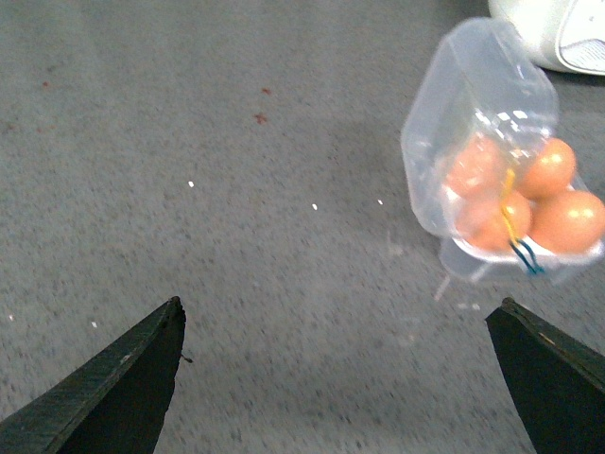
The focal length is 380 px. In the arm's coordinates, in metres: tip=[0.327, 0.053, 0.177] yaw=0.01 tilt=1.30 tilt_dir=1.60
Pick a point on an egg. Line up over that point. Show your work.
Egg: pixel (568, 226)
Spot straight below the gripper: (330, 451)
Gap right in the image: about 0.145 m
Gap up in the image: about 0.104 m
Image right, in the arm's axes = (cos(yaw), sin(yaw)) = (cos(0.01), sin(0.01)) = (1.000, 0.010)
Image up, in the arm's axes = (-sin(yaw), cos(yaw)) = (-0.010, 1.000)
Move = gap right * image right + gap up * image up = 0.145 * (1.000, 0.010) + 0.104 * (-0.010, 1.000) = (0.144, 0.105) m
Goal = tip + move = (0.327, 0.053) + (0.144, 0.105) = (0.471, 0.158) m
Distance to move = sqrt(0.144^2 + 0.105^2) = 0.178 m
Lined up to begin with (within 0.02 m)? 0.178 >= 0.02, so no
